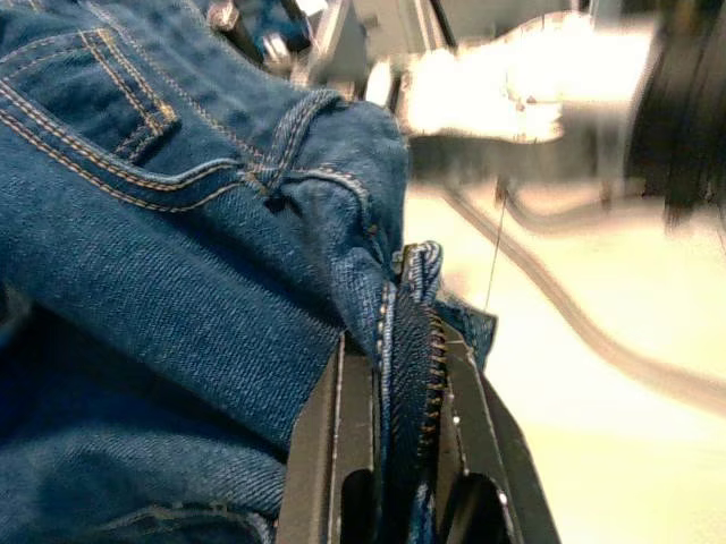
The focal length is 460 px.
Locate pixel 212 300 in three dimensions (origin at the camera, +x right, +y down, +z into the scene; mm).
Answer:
(-36, 7, 108)

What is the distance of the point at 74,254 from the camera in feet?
0.373

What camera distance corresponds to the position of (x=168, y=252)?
0.112 meters

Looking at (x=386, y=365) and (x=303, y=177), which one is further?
(x=303, y=177)

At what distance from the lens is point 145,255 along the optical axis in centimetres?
11.2

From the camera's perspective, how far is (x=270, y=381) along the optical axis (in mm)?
101

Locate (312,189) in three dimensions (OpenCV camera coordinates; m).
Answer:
(-0.014, -0.020, 0.114)

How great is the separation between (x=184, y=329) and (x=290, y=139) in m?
0.064

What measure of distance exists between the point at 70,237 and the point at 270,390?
0.065m

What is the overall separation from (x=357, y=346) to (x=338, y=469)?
0.083 feet

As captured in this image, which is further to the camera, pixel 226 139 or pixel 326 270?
pixel 226 139

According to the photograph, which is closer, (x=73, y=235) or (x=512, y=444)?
(x=512, y=444)

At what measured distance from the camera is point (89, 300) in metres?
0.111

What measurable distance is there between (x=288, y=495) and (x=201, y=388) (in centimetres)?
4.3

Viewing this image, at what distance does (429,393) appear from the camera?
7.8cm

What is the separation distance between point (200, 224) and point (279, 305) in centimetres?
3.6

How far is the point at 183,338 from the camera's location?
103mm

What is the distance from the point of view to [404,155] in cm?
13.4

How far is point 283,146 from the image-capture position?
13.6cm

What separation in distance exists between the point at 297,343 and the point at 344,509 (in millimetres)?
47

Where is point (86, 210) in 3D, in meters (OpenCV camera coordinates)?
(-0.073, -0.016, 0.119)

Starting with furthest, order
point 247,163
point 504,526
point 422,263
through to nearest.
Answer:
1. point 247,163
2. point 422,263
3. point 504,526

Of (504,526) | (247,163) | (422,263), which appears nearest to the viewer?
(504,526)
